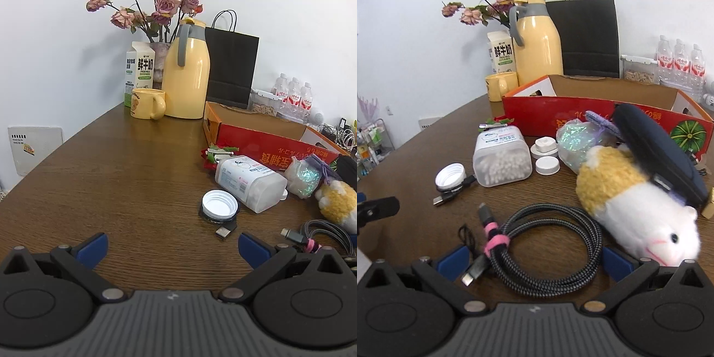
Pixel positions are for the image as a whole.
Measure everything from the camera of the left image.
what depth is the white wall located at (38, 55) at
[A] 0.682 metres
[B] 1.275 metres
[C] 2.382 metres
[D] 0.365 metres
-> A
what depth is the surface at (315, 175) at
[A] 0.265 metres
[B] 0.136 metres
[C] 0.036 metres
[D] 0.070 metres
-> A
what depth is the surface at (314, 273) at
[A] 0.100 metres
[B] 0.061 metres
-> B
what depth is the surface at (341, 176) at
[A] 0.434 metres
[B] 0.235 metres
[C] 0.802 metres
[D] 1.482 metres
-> B
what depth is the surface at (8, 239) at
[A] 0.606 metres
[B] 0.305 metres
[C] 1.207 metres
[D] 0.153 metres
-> D
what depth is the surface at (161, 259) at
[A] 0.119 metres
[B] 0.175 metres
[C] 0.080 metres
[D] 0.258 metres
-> B
